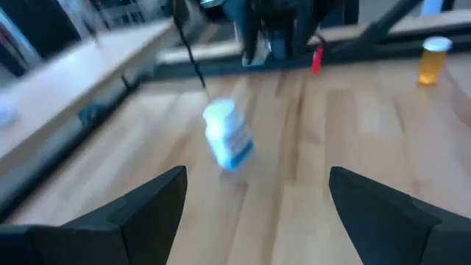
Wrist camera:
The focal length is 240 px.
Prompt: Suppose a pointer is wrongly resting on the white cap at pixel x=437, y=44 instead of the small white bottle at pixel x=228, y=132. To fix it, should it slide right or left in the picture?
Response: Left.

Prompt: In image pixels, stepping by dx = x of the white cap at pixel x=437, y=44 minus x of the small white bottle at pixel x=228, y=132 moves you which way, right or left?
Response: Right.

